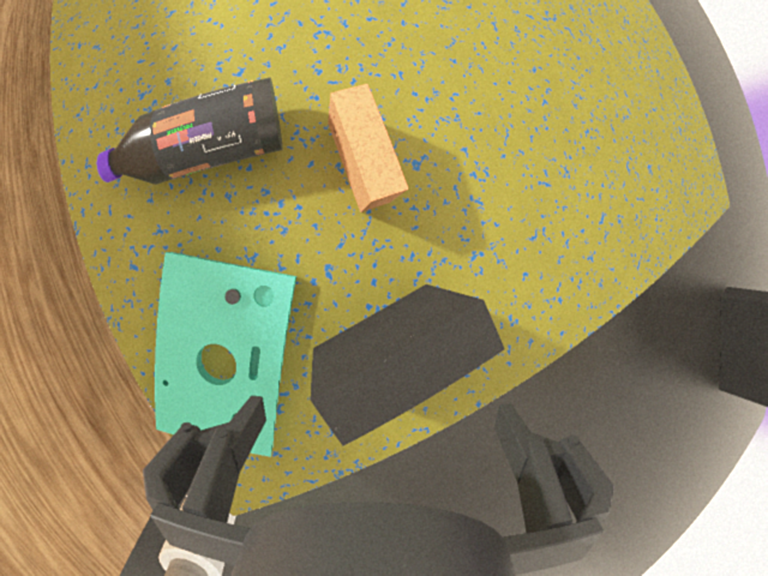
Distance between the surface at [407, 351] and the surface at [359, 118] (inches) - 6.9 in
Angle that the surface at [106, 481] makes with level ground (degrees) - 90°
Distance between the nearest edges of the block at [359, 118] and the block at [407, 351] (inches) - 3.4 in
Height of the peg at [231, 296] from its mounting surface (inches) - 0.3 in
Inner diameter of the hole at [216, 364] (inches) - 1.6 in
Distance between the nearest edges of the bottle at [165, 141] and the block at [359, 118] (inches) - 1.8 in
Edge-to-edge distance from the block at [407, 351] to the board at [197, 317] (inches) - 1.0 in
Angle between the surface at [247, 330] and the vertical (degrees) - 90°
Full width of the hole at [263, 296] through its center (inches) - 0.7 in
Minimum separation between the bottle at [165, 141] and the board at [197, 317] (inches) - 2.4 in
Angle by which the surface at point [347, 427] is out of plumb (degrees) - 90°
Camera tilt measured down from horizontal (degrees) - 78°
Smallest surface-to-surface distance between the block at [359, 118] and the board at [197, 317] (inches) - 3.3 in
